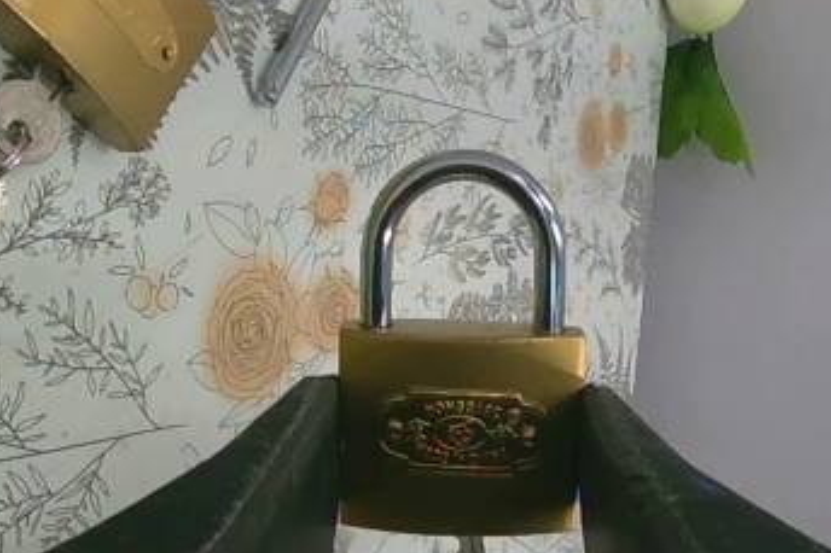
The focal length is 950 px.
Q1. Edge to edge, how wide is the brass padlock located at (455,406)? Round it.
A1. 4 cm

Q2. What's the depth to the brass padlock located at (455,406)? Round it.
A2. 14 cm

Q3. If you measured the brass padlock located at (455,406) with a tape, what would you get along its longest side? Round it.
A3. 6 cm

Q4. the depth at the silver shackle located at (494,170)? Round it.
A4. 14 cm

